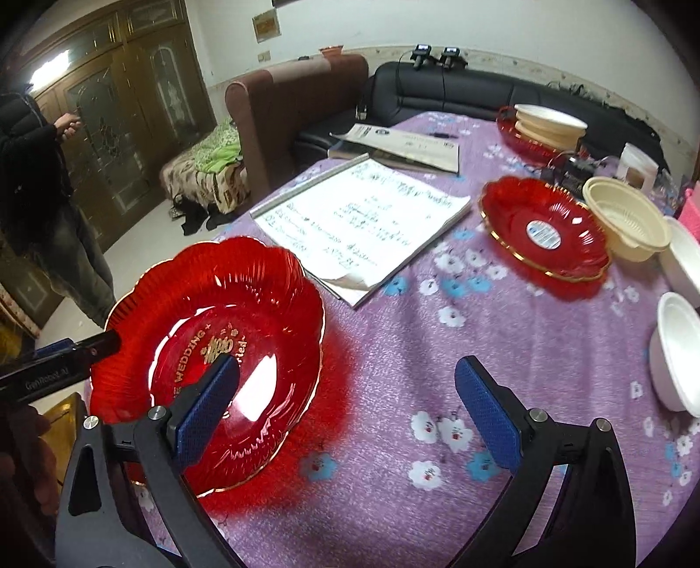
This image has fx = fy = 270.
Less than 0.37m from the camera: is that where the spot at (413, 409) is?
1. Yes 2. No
1

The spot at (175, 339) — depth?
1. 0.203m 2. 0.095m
1

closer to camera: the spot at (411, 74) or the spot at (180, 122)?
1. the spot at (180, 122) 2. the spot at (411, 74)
2

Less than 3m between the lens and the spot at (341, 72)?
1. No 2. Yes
2

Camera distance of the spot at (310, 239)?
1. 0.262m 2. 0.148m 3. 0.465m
1

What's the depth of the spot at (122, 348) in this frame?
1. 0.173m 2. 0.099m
1

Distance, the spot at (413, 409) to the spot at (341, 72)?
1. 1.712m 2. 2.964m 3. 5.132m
1

